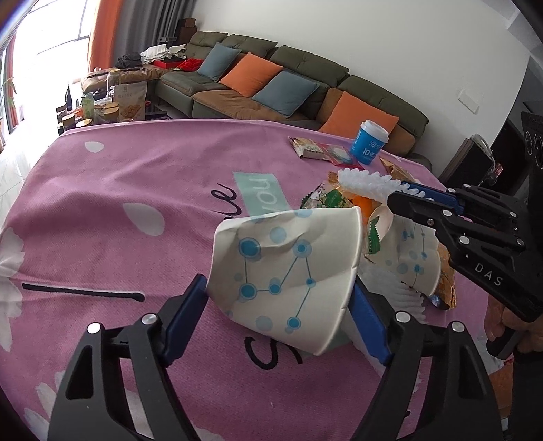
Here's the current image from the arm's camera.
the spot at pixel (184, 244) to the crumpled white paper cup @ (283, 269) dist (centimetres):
8.0
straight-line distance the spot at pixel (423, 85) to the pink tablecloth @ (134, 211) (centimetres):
183.6
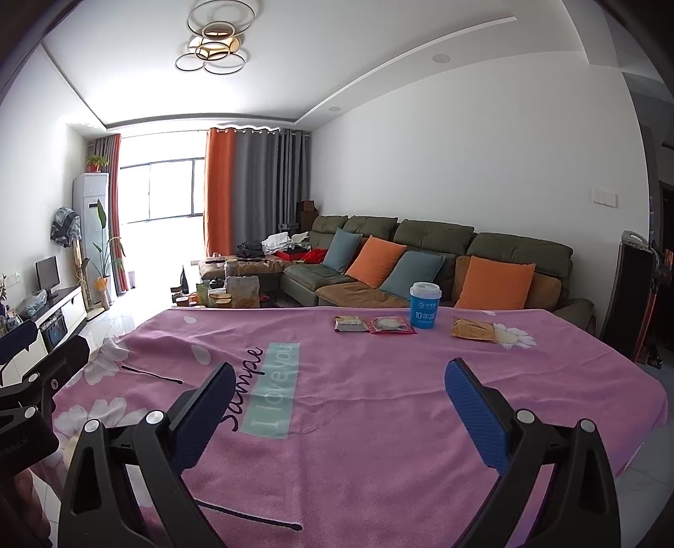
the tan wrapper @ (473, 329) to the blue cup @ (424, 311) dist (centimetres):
9.9
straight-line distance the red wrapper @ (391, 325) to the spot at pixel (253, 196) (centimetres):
376.4
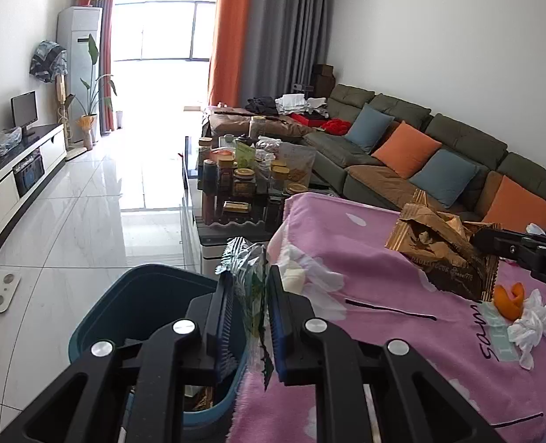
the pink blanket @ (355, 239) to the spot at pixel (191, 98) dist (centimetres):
479.4
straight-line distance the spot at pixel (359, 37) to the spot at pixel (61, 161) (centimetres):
372.6
